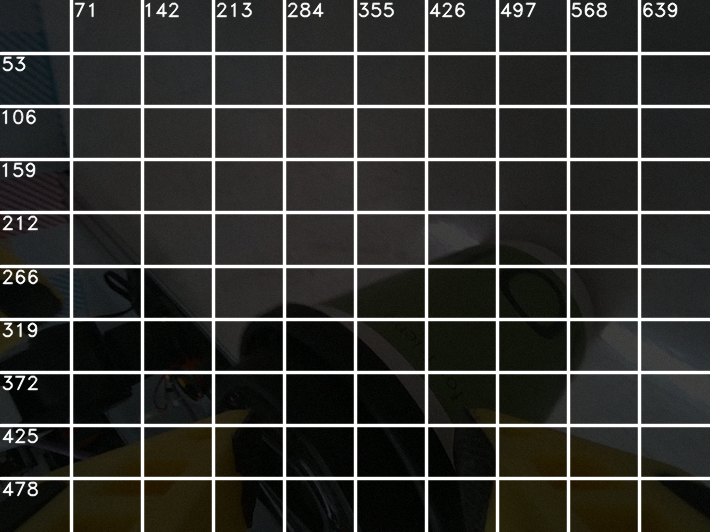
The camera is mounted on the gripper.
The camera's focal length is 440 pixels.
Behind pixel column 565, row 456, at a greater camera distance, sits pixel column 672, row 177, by 7.0 cm.
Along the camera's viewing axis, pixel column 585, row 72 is 14.5 cm out.
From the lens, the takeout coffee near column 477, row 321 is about 12.2 cm away.
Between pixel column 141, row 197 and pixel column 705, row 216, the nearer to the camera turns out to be pixel column 705, row 216.
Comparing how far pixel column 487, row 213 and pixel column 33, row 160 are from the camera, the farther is pixel column 33, row 160.
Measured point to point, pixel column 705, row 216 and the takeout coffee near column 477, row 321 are 8.4 cm apart.
